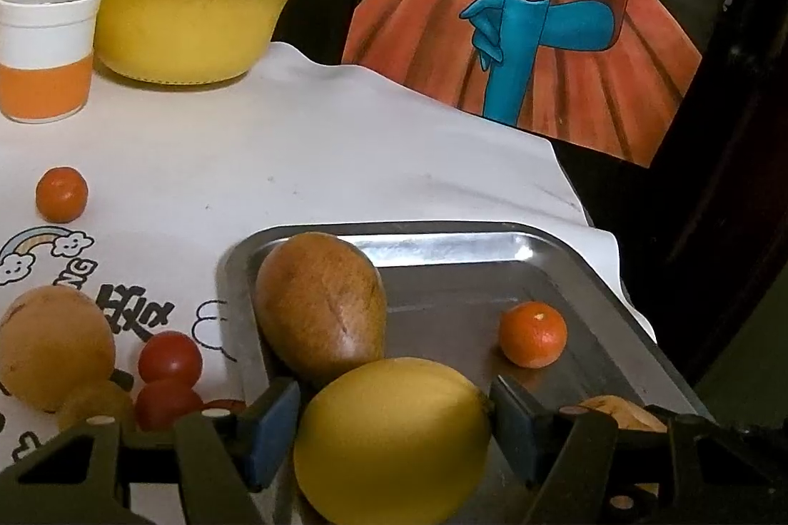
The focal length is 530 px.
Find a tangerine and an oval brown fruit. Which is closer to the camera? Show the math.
Tangerine: pixel (532, 334), depth ≈ 23.5 cm
Oval brown fruit: pixel (320, 307), depth ≈ 18.9 cm
Compare the depths: 18.9 < 23.5
Closer to the camera: oval brown fruit
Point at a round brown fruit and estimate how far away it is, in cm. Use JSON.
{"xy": [54, 347], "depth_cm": 14.9}
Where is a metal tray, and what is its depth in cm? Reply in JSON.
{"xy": [461, 240], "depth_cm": 30.5}
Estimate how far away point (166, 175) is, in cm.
30.9
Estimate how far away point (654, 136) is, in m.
0.88
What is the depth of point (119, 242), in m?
0.25
